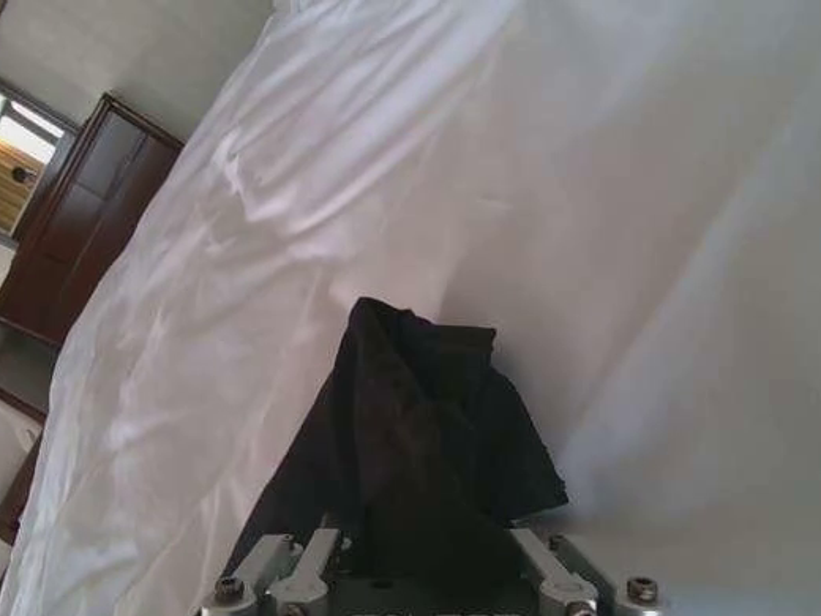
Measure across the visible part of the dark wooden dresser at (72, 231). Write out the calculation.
Real size ≈ 115.4 cm
Endpoints: (14, 330), (141, 117)
Apparent size = √((141 - 14)² + (330 - 117)²) = 248 px
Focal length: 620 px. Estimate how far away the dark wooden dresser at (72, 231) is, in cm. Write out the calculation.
Depth = focal length · real size / apparent size = 620 · 115.4 / 248 = 288.5 cm
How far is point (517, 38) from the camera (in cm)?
31.5
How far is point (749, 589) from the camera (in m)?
0.137
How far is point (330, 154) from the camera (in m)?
0.505
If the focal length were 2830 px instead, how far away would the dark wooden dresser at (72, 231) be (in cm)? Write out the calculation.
Depth = focal length · real size / apparent size = 2830 · 115.4 / 248 = 1316.9 cm
